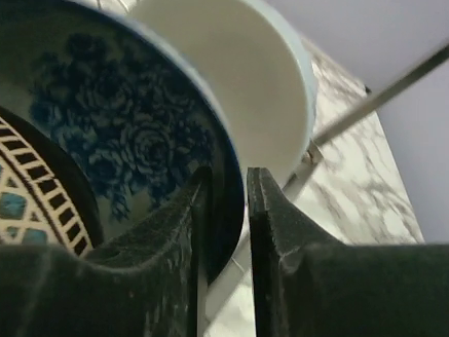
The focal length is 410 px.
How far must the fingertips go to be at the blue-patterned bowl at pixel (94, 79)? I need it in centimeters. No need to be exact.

6

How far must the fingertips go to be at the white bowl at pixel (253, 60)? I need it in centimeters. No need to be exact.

7

